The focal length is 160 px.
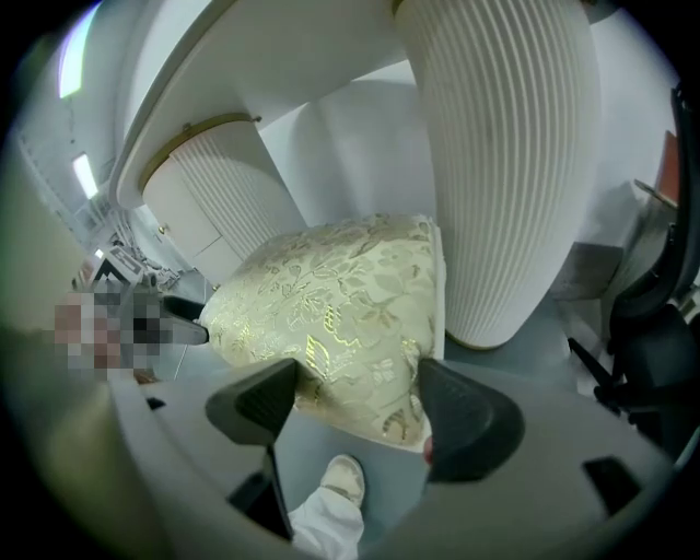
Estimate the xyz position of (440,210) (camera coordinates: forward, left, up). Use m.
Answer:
(0.270, -0.157, 0.121)

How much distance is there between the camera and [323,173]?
2.059 feet

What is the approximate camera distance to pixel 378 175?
57.6 centimetres

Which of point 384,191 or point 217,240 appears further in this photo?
point 384,191

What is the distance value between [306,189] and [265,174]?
0.361 m

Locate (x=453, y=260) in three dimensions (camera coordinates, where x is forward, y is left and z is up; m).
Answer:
(0.292, -0.192, 0.030)

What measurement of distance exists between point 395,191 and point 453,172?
0.457 m

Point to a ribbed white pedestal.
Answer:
(504, 164)

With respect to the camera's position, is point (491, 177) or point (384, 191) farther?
point (384, 191)

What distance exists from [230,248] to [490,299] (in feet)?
1.939

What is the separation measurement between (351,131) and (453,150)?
1.603 feet

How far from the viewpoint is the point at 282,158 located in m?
0.609

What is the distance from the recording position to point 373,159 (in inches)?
21.05

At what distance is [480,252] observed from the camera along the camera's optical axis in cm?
22.4

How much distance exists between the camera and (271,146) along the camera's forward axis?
1.876 feet

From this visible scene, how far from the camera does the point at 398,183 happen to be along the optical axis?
57.4 centimetres

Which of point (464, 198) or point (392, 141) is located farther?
point (392, 141)

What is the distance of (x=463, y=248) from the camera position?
0.252 m
